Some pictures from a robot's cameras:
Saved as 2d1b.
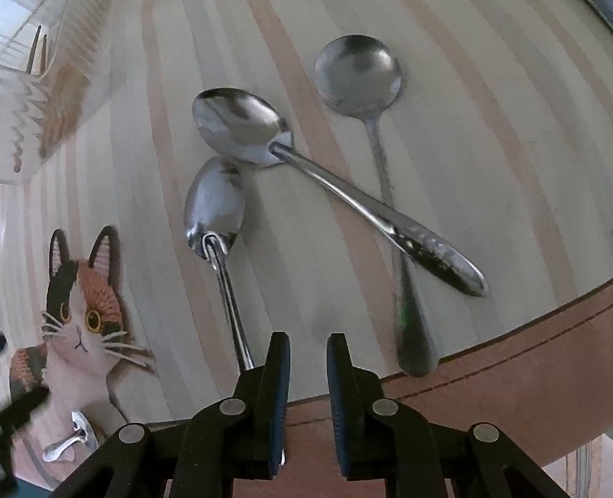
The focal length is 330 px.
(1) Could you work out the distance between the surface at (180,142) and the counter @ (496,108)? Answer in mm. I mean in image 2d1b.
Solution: 178 mm
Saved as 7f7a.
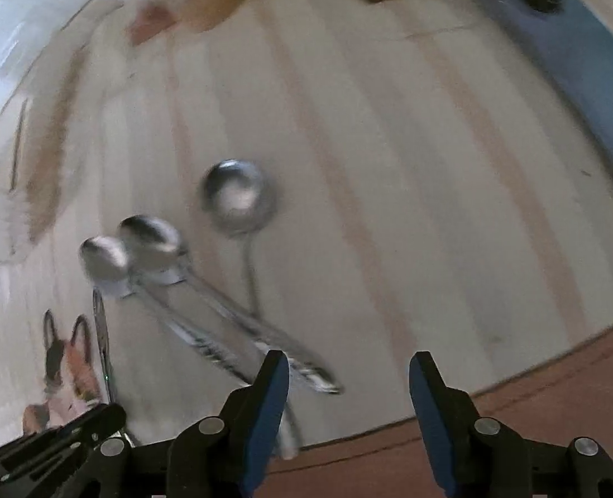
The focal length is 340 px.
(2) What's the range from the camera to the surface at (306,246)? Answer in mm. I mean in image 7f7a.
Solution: 176 mm
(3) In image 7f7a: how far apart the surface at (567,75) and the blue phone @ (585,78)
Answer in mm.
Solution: 13 mm
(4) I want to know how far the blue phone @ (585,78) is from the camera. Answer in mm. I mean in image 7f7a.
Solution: 129 mm
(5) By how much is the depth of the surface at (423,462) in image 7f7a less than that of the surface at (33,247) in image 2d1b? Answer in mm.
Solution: 88 mm
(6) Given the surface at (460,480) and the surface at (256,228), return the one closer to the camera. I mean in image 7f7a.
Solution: the surface at (460,480)
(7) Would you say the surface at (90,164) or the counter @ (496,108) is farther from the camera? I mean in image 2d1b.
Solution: the surface at (90,164)
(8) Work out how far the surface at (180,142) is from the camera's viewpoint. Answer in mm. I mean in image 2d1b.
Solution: 184 mm
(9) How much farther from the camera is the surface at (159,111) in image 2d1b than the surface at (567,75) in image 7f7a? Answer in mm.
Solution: 59 mm
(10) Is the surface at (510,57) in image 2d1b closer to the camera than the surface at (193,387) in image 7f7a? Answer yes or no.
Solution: yes
